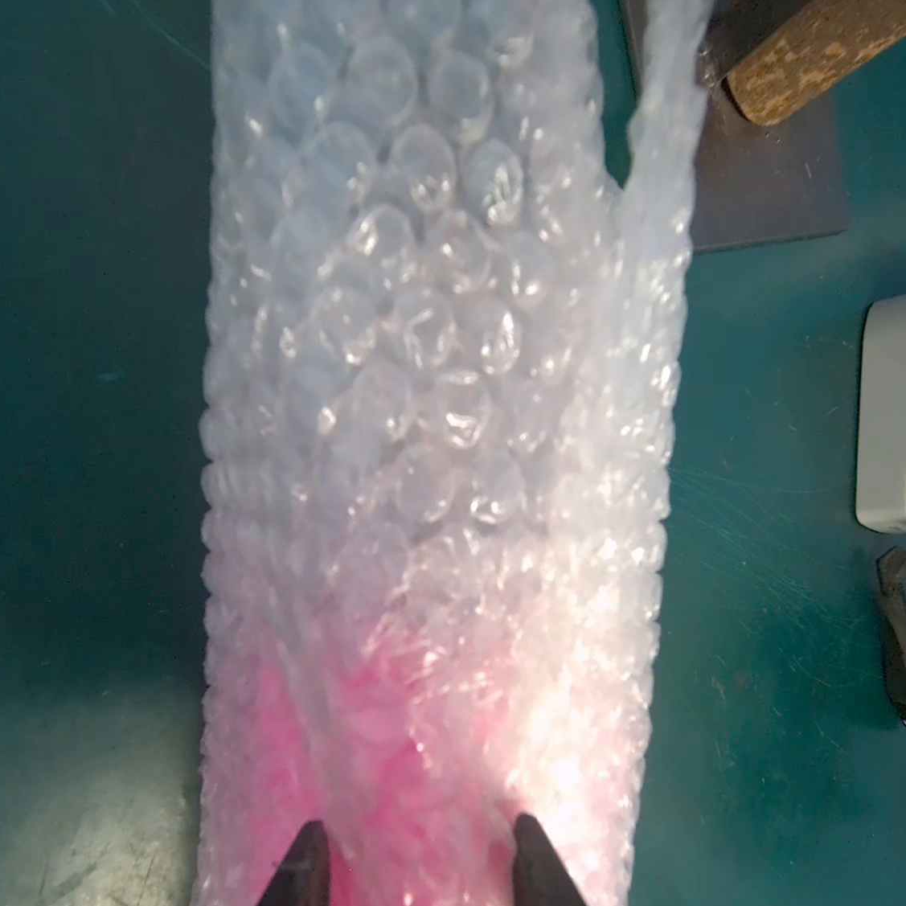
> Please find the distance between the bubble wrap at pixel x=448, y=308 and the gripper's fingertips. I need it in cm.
7.7 cm
